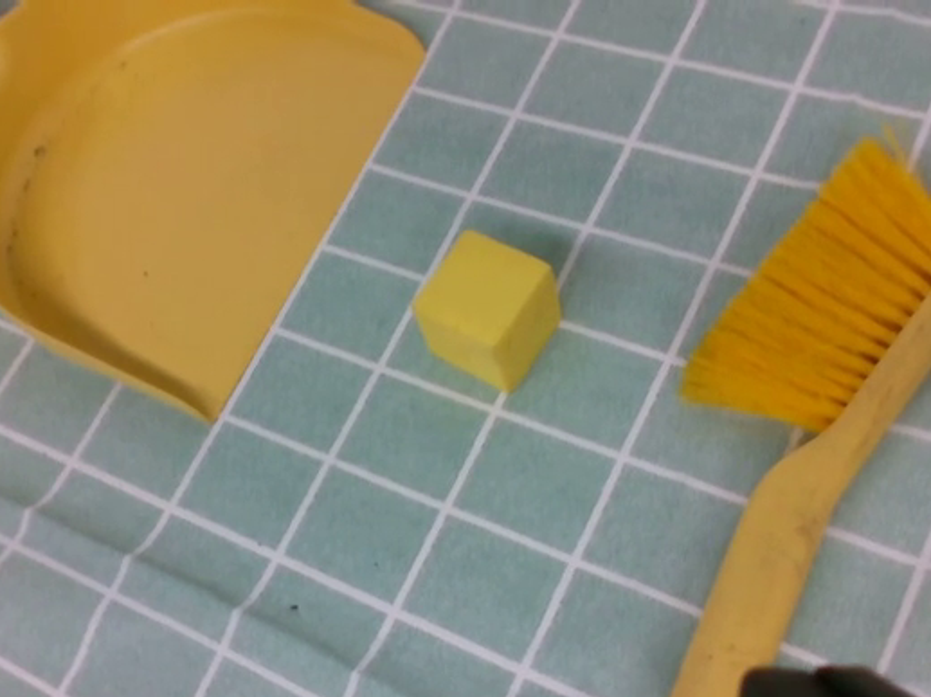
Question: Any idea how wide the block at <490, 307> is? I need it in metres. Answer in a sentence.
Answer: The real width of the block at <490, 307> is roughly 0.047 metres.

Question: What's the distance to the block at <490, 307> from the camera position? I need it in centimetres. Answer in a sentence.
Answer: The block at <490, 307> lies at roughly 35.2 centimetres from the camera.

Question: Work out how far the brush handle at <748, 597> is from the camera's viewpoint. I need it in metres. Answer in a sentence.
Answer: The z-distance from the camera to the brush handle at <748, 597> is 0.315 metres.

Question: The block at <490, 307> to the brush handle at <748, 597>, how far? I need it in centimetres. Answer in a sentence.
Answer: The Euclidean distance from the block at <490, 307> to the brush handle at <748, 597> measures 11.9 centimetres.

